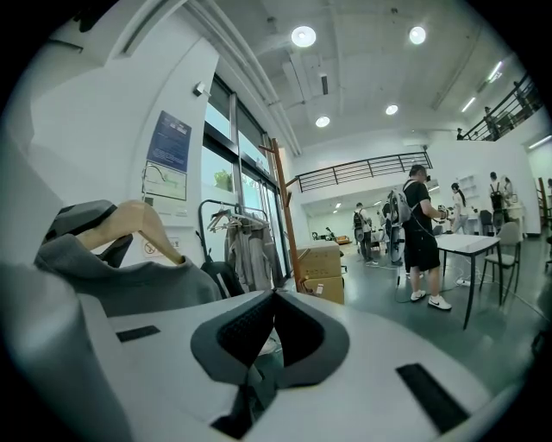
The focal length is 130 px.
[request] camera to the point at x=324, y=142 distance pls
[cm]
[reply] The point at x=324, y=142 sits about 475.0 centimetres away.
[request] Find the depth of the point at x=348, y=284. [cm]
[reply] It's about 238.1 centimetres away.
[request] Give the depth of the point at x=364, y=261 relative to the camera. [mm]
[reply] It's about 3606 millimetres away.
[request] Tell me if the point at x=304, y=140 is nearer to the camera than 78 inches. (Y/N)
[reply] N
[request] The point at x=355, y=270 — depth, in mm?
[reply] Approximately 3032 millimetres.
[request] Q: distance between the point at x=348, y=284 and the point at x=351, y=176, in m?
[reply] Straight line: 3.949 metres.
